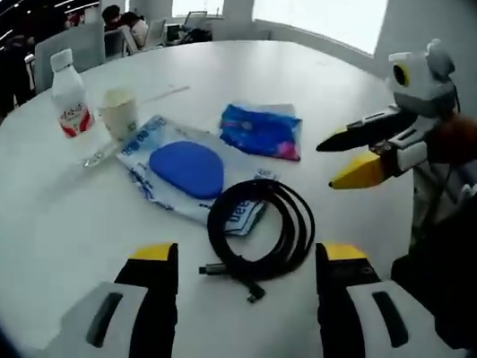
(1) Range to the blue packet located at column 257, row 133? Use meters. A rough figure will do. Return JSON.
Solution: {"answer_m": 0.30}
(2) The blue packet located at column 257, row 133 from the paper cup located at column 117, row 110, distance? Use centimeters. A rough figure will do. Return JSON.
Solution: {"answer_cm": 22}
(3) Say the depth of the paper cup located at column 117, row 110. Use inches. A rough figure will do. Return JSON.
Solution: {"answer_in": 8}
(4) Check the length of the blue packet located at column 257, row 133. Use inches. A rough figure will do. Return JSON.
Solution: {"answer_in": 5}
